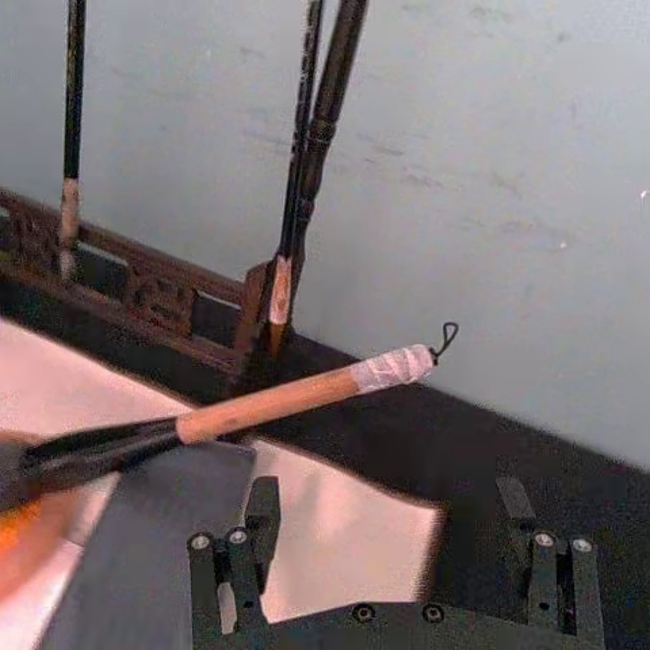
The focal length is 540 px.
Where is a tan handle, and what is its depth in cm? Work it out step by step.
Pixel: (406, 364)
Edge pixels: (176, 430), (432, 358)
Apparent size = sqrt((432 - 176)^2 + (430 - 358)^2) = 266 px
Physical size ≈ 11.5 cm
Distance from the camera = focal length * physical size / apparent size = 540 * 11.5 / 266 = 23.3 cm
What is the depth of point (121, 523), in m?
0.23
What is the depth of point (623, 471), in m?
0.42
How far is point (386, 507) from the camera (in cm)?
33.0
